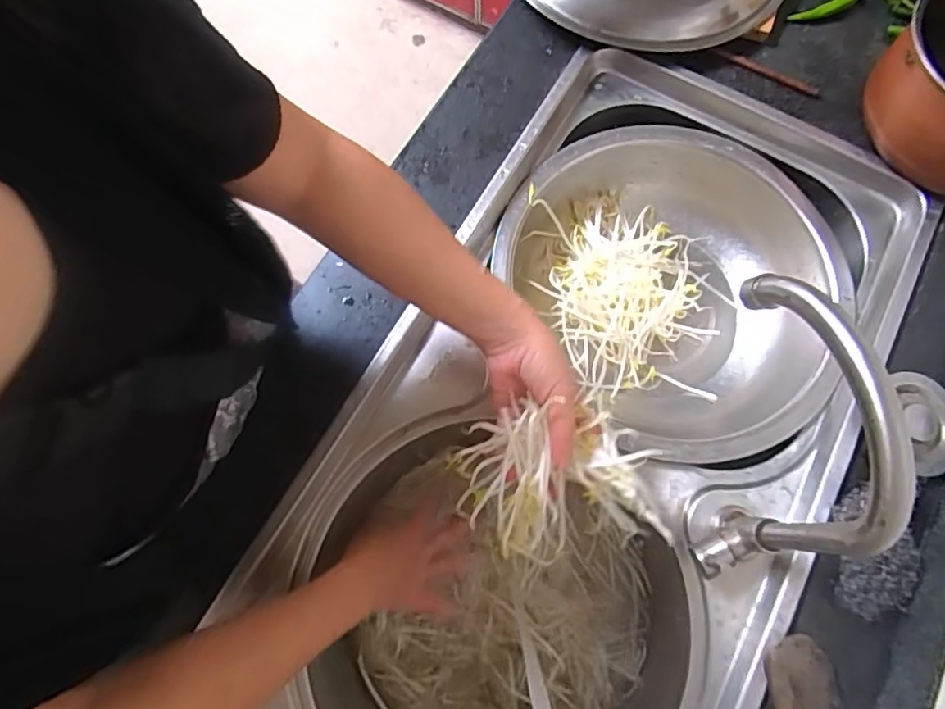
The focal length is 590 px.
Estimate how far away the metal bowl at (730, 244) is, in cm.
62.6
